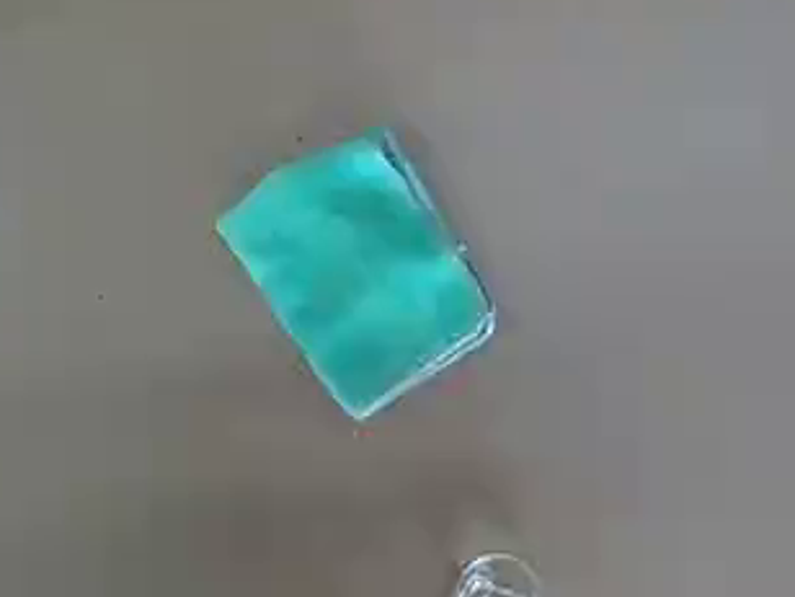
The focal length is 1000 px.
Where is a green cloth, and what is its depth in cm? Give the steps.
Position in the image: (344, 241)
Edges: (292, 162), (427, 376)
Apparent size = √((427 - 292)² + (376 - 162)²) = 253 px
True size ≈ 14.9 cm
Distance from the camera = focal length × true size / apparent size = 1000 × 14.9 / 253 = 58.9 cm
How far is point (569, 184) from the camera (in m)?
0.601
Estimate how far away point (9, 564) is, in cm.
62.9
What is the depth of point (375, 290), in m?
0.595
